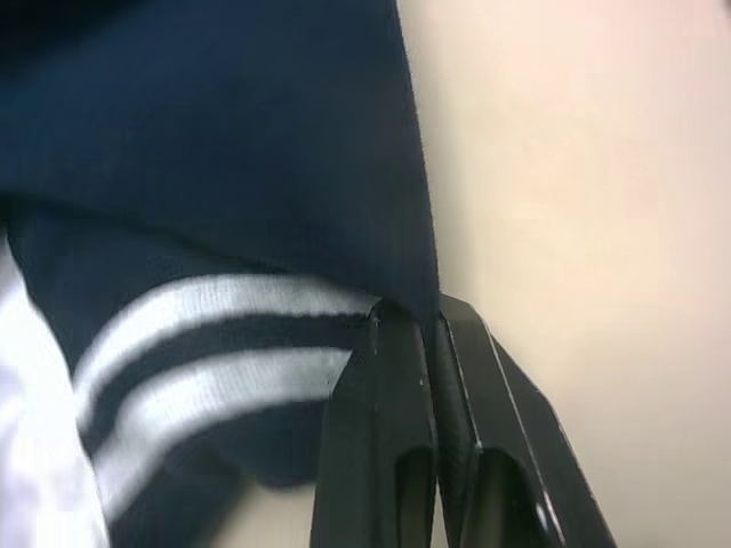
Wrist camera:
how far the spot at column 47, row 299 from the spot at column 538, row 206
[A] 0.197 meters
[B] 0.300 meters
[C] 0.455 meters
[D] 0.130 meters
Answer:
[D]
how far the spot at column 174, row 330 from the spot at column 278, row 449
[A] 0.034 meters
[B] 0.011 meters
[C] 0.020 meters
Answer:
[A]
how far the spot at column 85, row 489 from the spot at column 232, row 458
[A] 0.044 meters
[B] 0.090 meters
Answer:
[A]
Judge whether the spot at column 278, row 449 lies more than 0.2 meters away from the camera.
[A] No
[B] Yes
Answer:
[A]
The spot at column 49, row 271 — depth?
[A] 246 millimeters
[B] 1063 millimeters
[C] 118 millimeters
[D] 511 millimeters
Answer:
[C]
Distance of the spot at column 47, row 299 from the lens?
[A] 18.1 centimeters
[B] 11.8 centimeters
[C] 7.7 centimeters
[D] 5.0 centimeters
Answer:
[B]
